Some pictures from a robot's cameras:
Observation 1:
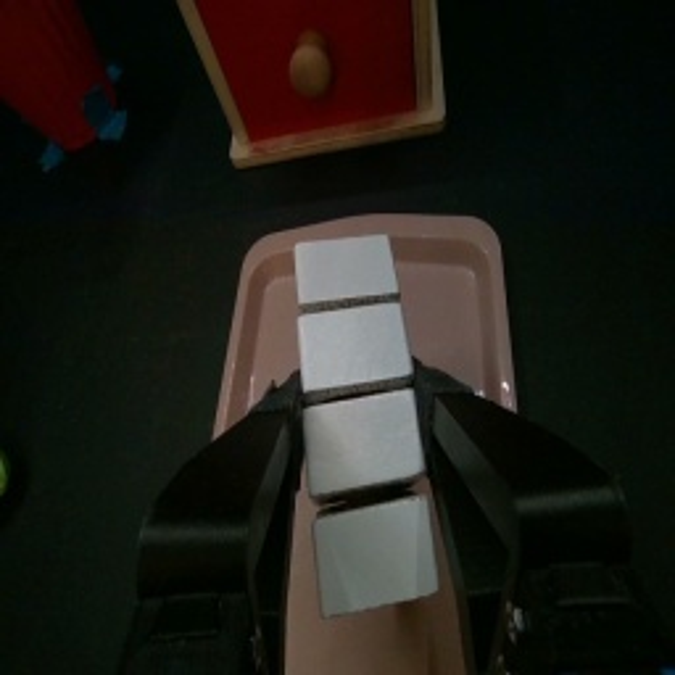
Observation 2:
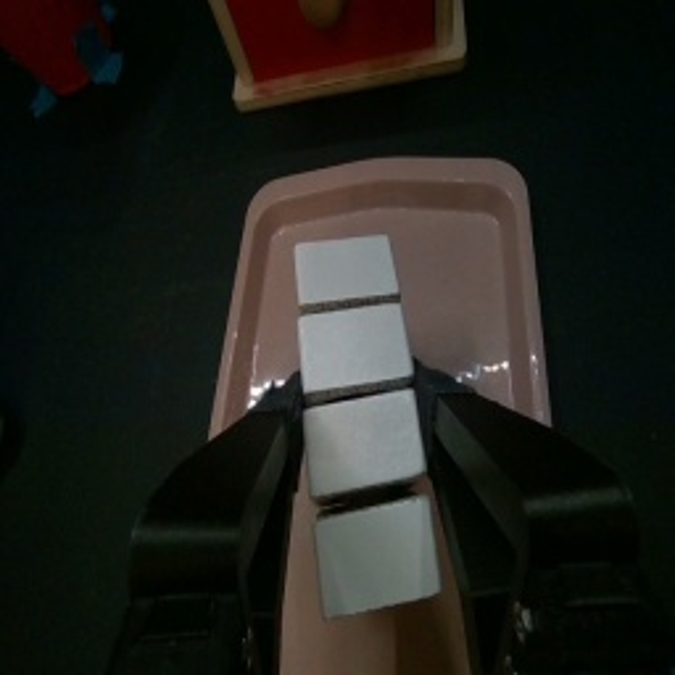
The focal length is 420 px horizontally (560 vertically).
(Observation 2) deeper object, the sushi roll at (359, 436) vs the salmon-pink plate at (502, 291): the salmon-pink plate
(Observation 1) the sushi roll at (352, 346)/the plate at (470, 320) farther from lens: the plate
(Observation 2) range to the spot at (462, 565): 10.5 centimetres
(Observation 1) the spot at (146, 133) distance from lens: 32.8 centimetres
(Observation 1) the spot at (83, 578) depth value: 21.2 centimetres
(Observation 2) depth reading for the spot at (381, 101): 25.3 centimetres
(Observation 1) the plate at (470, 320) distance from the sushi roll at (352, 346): 11.1 centimetres
